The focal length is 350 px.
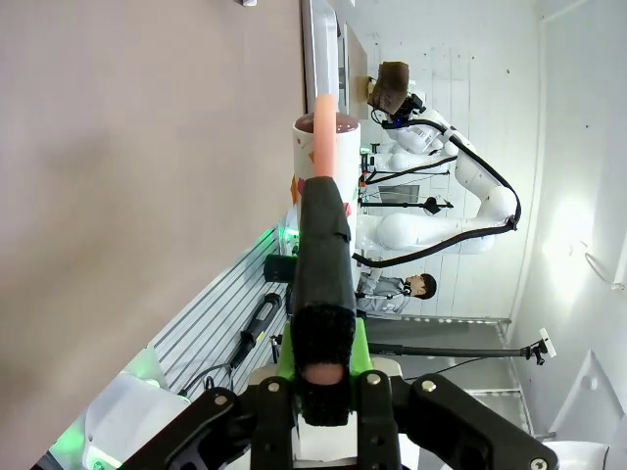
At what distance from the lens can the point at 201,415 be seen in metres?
0.093

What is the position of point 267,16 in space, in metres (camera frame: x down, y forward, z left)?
(-0.393, 0.491, 0.087)

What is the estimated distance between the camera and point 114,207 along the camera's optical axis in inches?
9.74

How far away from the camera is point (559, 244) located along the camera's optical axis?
289.8 centimetres

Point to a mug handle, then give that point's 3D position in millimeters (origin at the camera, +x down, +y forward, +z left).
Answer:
(325,148), at (-54, 177, -3)

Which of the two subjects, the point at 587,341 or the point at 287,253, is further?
the point at 587,341

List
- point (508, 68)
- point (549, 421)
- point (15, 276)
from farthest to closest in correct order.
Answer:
point (508, 68), point (549, 421), point (15, 276)

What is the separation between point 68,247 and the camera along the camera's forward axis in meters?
0.203

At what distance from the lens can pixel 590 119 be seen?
2246 millimetres

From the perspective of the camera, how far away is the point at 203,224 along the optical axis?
385 mm

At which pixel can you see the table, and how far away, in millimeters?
(148, 195), 288 millimeters

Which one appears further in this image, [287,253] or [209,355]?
[287,253]

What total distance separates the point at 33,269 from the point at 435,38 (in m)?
4.208

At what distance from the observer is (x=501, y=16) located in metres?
2.998

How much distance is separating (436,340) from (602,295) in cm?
230.1

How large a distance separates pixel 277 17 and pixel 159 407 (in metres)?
0.644

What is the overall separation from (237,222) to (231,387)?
47.3 centimetres

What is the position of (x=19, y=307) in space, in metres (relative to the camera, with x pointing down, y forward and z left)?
(0.034, 0.162, 0.188)

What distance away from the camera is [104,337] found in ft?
0.789
